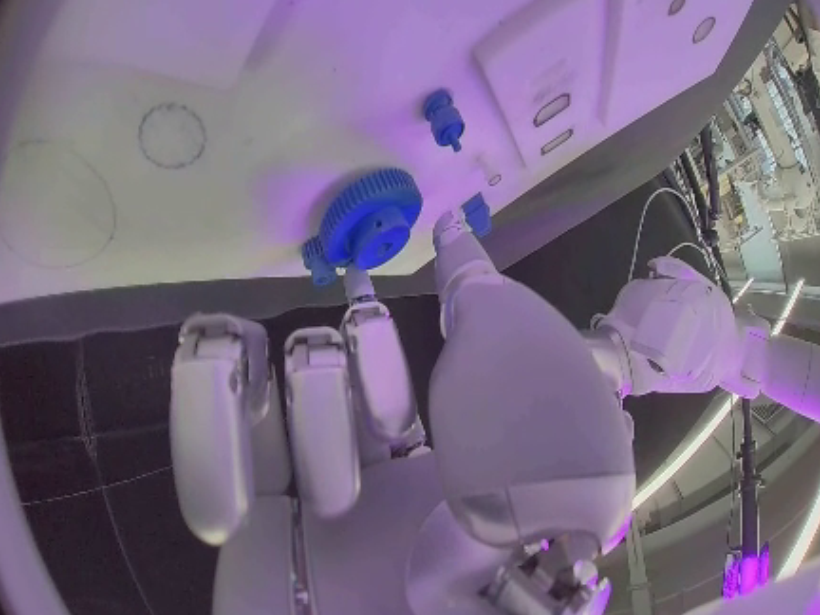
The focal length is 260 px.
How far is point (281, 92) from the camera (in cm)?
6.3
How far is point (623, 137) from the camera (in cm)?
19.9
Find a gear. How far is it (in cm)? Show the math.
Location: (367, 221)
Edges: (328, 262), (410, 180)
Apparent span = √((410 − 328)² + (262 − 180)²) = 116 px
True span ≈ 5.8 cm
Depth = focal length × true span ÷ apparent span = 260 × 5.8 ÷ 116 = 13.0 cm
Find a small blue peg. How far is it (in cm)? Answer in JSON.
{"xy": [443, 120], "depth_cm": 9.6}
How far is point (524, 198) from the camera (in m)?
0.25
